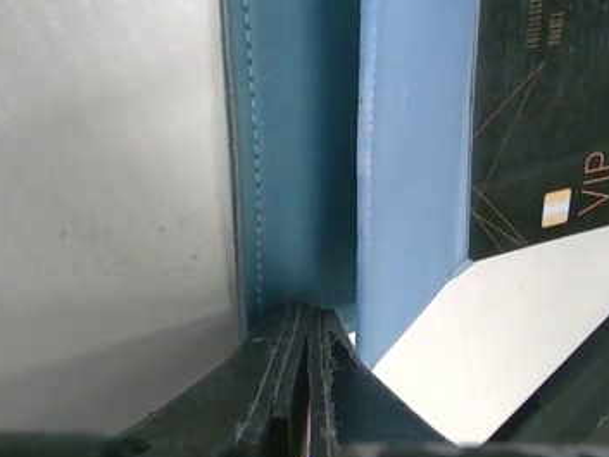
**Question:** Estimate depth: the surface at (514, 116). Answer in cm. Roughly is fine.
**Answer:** 16 centimeters.

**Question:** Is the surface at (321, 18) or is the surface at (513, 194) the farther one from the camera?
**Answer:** The surface at (513, 194).

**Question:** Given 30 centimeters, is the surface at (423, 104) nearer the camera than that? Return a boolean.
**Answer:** True

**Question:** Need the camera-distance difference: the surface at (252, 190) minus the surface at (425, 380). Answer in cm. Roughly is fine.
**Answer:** -8 centimeters.

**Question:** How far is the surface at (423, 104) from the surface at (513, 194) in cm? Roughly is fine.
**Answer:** 5 centimeters.

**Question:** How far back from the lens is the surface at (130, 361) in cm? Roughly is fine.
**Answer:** 13 centimeters.

